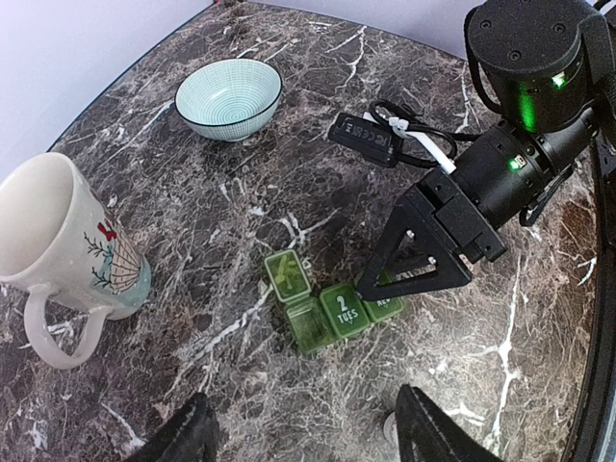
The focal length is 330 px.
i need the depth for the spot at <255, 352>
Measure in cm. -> Around 25.4 cm.
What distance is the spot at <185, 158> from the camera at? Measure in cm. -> 34.3 cm.
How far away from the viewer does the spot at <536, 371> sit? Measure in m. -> It's 0.235 m away.
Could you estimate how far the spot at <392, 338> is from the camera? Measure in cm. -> Around 25.7 cm.
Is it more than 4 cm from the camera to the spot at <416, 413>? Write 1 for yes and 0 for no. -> 1
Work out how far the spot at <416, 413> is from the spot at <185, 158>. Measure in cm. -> Around 33.7 cm.
